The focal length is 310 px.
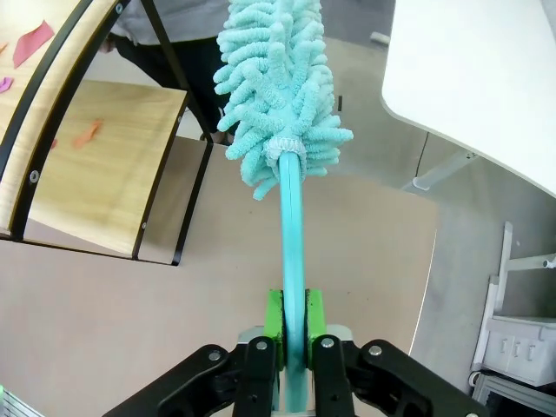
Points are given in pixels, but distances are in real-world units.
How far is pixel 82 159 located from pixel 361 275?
426mm

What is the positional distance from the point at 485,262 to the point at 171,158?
4.773 feet

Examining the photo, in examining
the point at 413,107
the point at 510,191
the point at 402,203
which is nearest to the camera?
the point at 402,203

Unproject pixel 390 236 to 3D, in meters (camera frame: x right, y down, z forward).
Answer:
(0.183, 0.036, 0.479)

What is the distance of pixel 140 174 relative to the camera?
32.3 centimetres

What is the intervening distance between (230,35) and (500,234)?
1.648m

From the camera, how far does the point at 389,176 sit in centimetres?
136.7

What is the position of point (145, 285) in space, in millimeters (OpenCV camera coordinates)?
(-208, 112, 459)

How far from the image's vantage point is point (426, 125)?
1.731 feet

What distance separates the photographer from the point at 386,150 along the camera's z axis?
1390 millimetres

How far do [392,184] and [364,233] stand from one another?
978mm

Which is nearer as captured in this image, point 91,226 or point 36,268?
point 91,226

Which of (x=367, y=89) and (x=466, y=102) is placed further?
(x=367, y=89)

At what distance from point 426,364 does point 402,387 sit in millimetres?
1425

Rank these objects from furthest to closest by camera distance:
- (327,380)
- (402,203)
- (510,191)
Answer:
(510,191), (402,203), (327,380)

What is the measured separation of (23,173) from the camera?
0.444ft

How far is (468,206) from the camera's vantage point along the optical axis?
51.95 inches

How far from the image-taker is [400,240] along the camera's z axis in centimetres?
47.9

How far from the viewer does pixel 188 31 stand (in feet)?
1.731

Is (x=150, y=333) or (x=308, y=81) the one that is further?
(x=150, y=333)

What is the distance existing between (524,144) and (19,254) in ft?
3.566

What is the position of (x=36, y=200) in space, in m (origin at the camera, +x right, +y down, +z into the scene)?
(-0.304, -0.018, 0.316)

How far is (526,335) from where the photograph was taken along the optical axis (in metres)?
0.963
